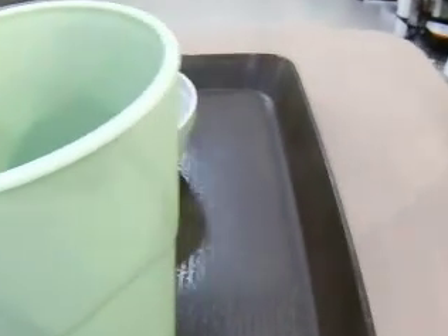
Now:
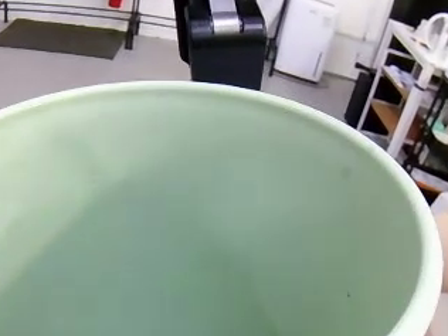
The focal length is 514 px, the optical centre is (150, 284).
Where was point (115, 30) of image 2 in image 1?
out of view
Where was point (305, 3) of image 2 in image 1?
out of view
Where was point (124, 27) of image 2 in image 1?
out of view
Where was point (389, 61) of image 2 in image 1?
out of view
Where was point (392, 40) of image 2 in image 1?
out of view
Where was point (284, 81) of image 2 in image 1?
out of view
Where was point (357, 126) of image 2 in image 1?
out of view
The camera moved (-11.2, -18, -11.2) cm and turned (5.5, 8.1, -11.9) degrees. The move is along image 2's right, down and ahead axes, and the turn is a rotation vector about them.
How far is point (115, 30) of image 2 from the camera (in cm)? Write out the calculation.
Same point in image 1: out of view, so can't triangulate
Depth by eye ~ 349.1 cm
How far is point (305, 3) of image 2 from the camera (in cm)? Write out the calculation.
Same point in image 1: out of view, so can't triangulate
Depth by eye ~ 299.4 cm
